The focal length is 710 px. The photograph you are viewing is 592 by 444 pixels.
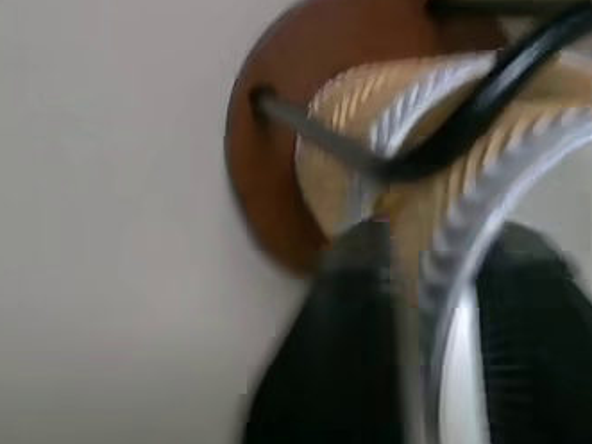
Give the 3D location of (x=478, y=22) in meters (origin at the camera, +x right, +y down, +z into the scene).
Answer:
(0.064, -0.070, 0.240)

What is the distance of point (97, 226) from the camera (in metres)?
0.231

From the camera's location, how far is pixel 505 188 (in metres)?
0.088

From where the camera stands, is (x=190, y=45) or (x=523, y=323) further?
(x=190, y=45)

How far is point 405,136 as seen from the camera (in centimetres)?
13.3

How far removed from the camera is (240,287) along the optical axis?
248mm

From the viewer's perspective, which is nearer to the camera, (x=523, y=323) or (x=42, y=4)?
(x=523, y=323)

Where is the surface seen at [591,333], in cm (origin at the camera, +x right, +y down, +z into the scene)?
(3.0, 1.1, 7.1)

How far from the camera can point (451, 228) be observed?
0.304 feet

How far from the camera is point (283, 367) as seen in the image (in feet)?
0.231

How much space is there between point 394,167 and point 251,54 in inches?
4.65

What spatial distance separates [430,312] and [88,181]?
6.17 inches

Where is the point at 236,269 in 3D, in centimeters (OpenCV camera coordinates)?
(-2.0, 1.6, 24.6)

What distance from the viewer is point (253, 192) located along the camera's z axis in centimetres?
23.4

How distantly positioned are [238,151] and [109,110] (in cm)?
4.2

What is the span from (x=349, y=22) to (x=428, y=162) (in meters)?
0.129

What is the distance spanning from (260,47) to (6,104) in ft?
0.256

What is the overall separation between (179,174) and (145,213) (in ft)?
0.055

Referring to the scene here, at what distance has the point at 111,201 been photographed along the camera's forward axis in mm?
230

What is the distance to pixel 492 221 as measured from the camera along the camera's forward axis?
86mm
